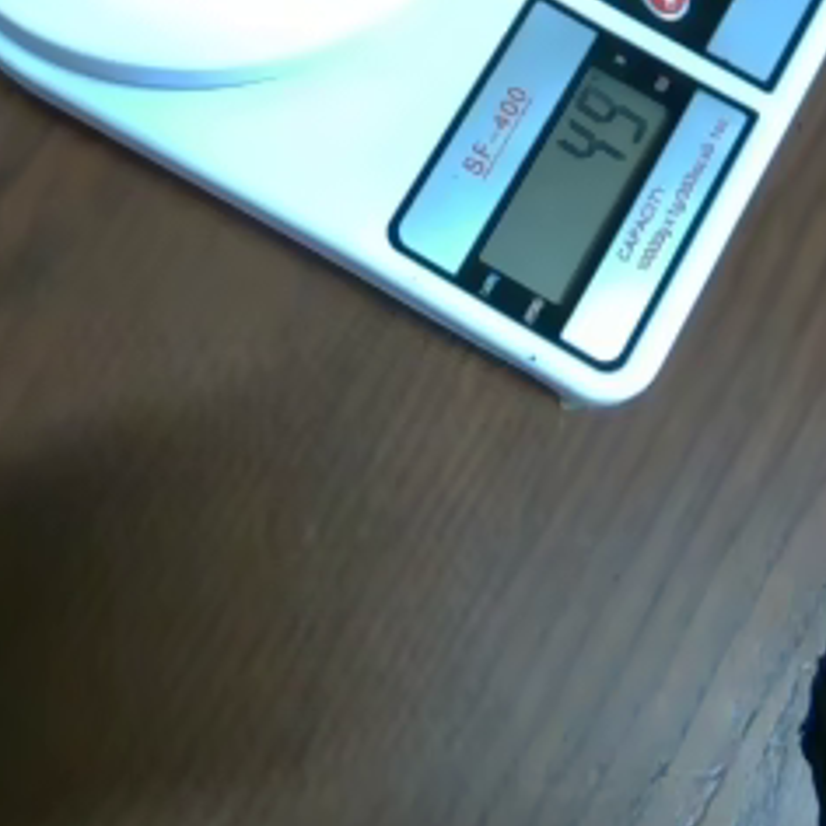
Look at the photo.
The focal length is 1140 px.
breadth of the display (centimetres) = 2.0
